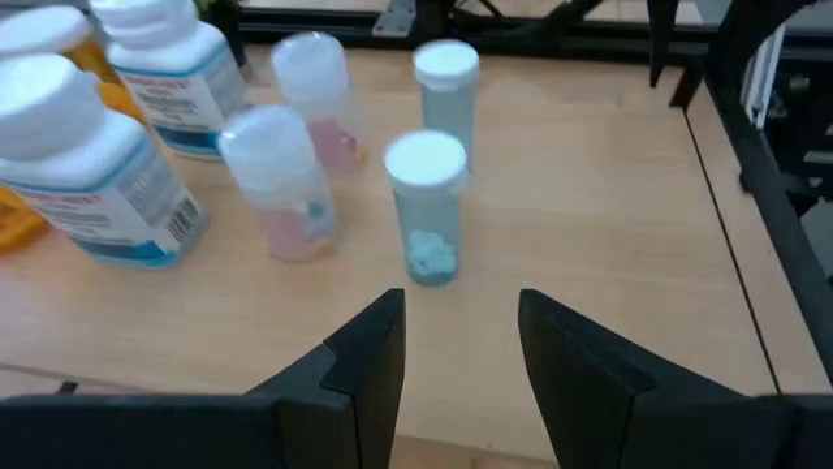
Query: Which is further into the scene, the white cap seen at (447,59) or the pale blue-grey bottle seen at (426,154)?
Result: the white cap
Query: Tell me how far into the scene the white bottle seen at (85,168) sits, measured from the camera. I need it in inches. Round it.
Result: roughly 6 in
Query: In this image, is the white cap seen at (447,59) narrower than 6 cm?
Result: yes
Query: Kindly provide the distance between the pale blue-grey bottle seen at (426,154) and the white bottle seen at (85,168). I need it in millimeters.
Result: roughly 119 mm
